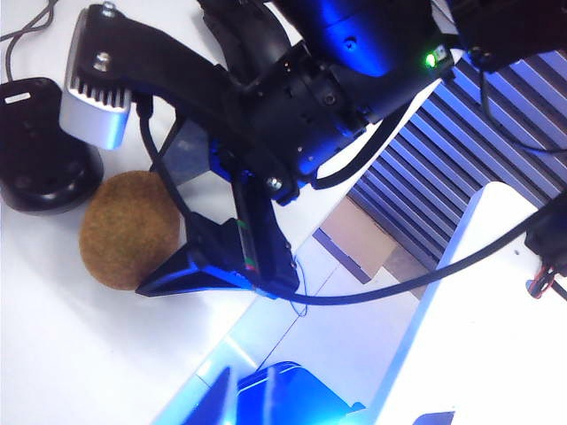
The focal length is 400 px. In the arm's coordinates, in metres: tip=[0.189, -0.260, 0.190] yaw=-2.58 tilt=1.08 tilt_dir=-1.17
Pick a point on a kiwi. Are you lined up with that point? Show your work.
Kiwi: pixel (128, 231)
Spot straight below the gripper: (183, 422)
Gap right in the picture ~ -0.049 m
Gap up in the picture ~ 0.086 m
Picture right, in the arm's axes = (cos(yaw), sin(yaw)) = (cos(-2.58), sin(-2.58)) = (-0.846, -0.533)
Picture up, in the arm's axes = (-sin(yaw), cos(yaw)) = (0.533, -0.846)
Move = gap right * picture right + gap up * picture up = -0.049 * (-0.846, -0.533) + 0.086 * (0.533, -0.846) = (0.087, -0.047) m
Goal = tip + move = (0.189, -0.260) + (0.087, -0.047) = (0.276, -0.307) m
Length of the move = sqrt(0.087**2 + (-0.047)**2) = 0.099 m
Lined up (within 0.02 m)? 0.099 >= 0.02, so no
